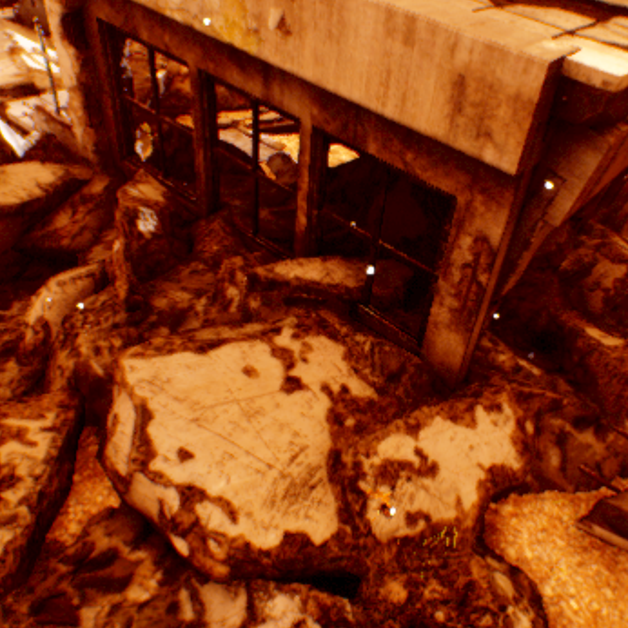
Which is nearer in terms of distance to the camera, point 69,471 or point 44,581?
point 44,581

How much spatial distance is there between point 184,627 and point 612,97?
398 cm

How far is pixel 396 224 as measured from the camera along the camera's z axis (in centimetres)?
586

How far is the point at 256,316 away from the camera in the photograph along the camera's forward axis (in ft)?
16.1

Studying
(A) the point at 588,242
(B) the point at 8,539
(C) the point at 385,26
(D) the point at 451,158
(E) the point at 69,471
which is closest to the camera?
(C) the point at 385,26

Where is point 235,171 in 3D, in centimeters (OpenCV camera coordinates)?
(-90, -171, 705)

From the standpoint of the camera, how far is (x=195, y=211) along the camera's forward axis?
20.7 feet

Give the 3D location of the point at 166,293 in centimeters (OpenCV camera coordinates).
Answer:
(-125, -20, 528)

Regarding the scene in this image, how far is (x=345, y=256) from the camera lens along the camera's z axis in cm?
532

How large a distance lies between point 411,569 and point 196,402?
1.81 m

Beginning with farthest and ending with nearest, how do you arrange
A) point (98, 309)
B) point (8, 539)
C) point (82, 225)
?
point (82, 225) > point (98, 309) > point (8, 539)

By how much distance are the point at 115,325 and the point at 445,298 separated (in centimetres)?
278

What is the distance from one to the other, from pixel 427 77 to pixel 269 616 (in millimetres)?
3350

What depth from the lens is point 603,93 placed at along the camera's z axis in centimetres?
293

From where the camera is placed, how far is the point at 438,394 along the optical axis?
15.7ft

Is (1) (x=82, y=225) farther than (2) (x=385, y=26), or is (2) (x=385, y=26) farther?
(1) (x=82, y=225)

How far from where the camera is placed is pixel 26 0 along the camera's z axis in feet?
35.1

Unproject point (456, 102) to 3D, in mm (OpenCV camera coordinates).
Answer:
(865, -1274, 3350)

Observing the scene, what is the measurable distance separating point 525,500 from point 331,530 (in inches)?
64.7

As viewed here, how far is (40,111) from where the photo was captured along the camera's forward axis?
7.82 m

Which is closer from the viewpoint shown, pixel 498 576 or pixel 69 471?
pixel 498 576

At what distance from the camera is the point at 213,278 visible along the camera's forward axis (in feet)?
18.1

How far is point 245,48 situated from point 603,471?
14.4 feet
